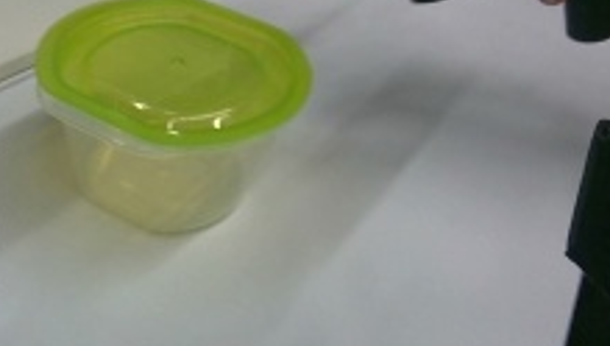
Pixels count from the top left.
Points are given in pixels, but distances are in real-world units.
distance between point (151, 85) and point (572, 48):
36 cm
farther from viewpoint point (474, 96) vs point (572, 48):
point (572, 48)
larger camera distance point (62, 330) or point (254, 272):
point (254, 272)
distance from point (143, 101) to point (474, 96):
24 cm
point (143, 101) camera range:
21 cm
point (151, 85) z distance from camera:
22 cm
depth of point (257, 26):
26 cm
estimated 3D distance, point (257, 26) to point (62, 330):
14 cm
